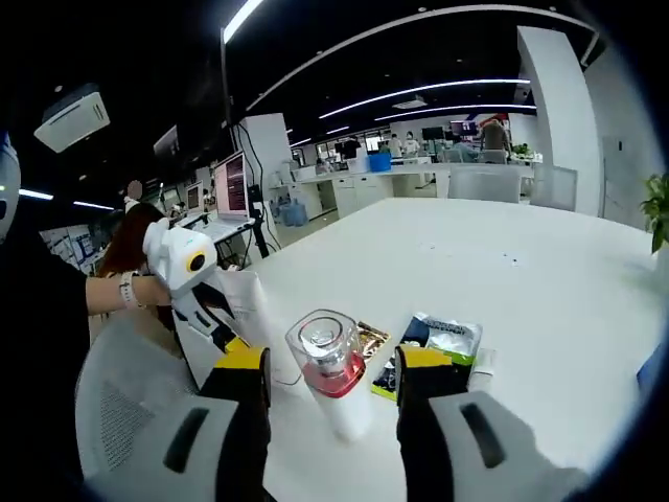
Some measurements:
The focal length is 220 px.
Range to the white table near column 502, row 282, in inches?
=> 13.2 inches
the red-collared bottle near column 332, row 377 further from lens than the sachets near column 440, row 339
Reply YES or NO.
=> NO
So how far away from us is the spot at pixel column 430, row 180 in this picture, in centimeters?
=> 478.4 centimeters
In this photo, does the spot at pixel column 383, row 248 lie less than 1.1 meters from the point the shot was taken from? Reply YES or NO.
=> YES
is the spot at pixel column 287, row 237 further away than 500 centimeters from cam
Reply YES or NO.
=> NO
